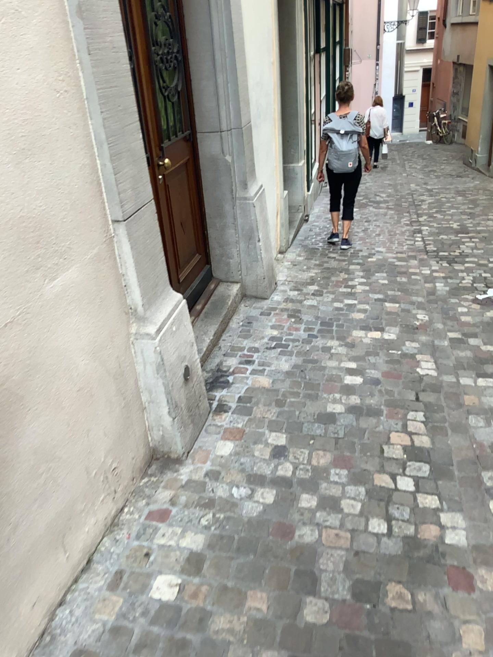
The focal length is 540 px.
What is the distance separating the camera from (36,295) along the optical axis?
1539 mm

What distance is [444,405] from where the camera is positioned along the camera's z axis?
2799 millimetres

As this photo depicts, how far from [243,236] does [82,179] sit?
7.61 feet

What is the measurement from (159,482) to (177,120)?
230cm

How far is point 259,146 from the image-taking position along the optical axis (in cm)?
443

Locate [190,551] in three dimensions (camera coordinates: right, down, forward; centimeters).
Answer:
(-20, 82, 193)

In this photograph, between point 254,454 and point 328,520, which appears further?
point 254,454

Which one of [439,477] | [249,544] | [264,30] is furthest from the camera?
[264,30]

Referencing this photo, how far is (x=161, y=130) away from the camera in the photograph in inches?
132

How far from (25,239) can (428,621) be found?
1645 millimetres

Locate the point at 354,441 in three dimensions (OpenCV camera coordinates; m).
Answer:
(0.51, 0.56, 2.53)

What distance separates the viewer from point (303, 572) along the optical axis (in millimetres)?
1840

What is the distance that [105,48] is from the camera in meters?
1.85

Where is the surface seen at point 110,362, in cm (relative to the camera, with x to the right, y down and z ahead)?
(-51, 15, 206)

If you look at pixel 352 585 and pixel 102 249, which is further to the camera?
pixel 102 249

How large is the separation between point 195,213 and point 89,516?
236 cm

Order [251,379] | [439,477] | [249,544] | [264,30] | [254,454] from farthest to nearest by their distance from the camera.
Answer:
[264,30]
[251,379]
[254,454]
[439,477]
[249,544]

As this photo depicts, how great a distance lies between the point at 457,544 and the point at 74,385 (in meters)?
1.45

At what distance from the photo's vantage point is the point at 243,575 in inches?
72.3

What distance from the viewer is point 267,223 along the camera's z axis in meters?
4.51

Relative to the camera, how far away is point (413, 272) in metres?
4.84

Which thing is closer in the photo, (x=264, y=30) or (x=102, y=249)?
(x=102, y=249)

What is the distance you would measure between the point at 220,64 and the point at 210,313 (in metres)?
1.63
